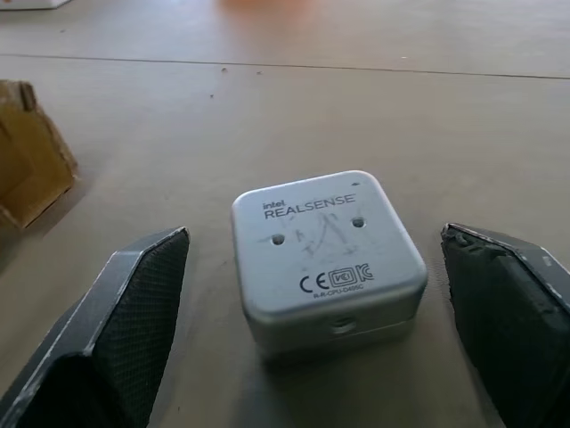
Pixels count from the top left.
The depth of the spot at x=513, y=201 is 0.113 metres.
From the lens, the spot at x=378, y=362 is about 0.084 metres away.
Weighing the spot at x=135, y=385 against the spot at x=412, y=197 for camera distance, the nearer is the spot at x=135, y=385.
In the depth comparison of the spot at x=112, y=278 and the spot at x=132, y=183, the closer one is the spot at x=112, y=278.
